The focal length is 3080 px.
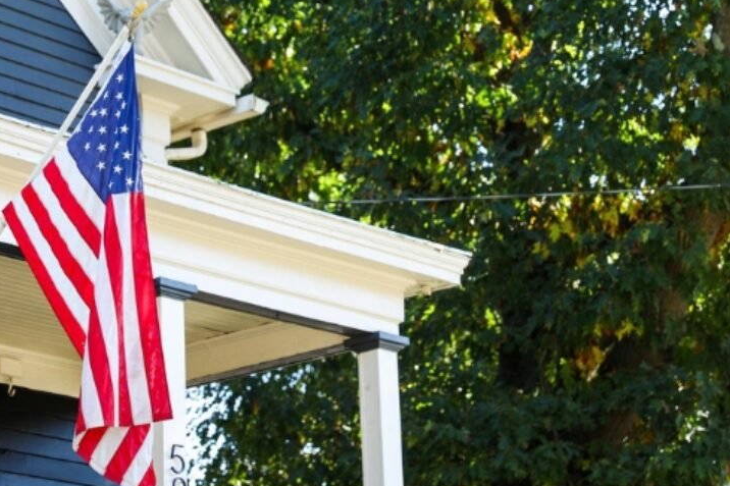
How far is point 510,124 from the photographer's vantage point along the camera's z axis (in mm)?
29816

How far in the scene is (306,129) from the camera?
31.6 metres

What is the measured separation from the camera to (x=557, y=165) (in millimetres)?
26151

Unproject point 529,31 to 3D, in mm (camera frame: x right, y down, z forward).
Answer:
(1602, -2063, 29965)

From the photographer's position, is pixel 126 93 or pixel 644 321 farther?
pixel 644 321

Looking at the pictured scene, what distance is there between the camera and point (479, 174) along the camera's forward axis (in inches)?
1125

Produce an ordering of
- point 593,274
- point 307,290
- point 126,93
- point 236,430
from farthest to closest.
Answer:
1. point 236,430
2. point 593,274
3. point 307,290
4. point 126,93

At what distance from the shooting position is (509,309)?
28.6m

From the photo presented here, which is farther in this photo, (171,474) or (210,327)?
(210,327)

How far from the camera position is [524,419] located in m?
26.3

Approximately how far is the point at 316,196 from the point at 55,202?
18.7 meters

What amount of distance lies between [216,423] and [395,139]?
3.76 meters

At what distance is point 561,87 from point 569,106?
189mm

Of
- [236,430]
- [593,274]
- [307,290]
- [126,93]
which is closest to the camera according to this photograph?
[126,93]

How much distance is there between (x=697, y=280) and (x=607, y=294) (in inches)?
31.0

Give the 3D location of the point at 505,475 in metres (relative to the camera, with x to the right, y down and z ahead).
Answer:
(1.22, 2.02, 26.75)

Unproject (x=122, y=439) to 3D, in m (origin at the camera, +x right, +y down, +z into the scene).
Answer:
(-1.16, 0.95, 14.79)

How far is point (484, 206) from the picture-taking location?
92.6ft

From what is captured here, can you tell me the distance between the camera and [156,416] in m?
14.6

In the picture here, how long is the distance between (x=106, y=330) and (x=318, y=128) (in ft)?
55.3

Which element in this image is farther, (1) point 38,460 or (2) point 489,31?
(2) point 489,31

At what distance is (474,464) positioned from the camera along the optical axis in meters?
26.3

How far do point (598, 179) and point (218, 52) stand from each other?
650cm
